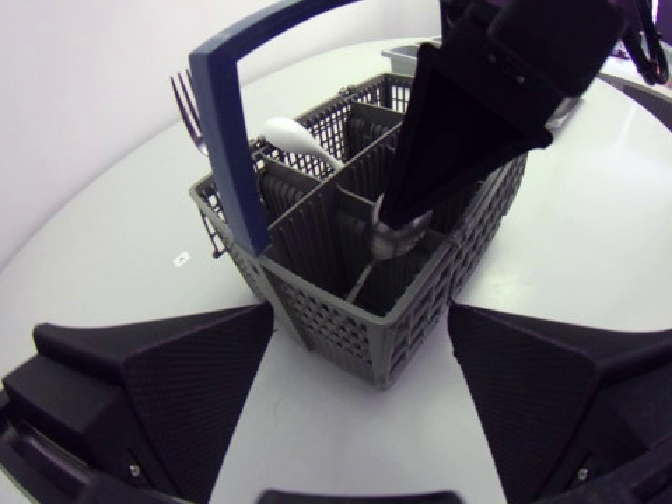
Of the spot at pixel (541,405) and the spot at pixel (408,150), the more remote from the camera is the spot at pixel (408,150).
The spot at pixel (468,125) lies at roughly 3.5 in from the camera.
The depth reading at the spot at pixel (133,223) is 14.4 in.
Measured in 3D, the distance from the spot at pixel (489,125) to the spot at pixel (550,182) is 12.3 in.
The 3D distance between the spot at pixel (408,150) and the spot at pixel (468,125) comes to 0.9 in.
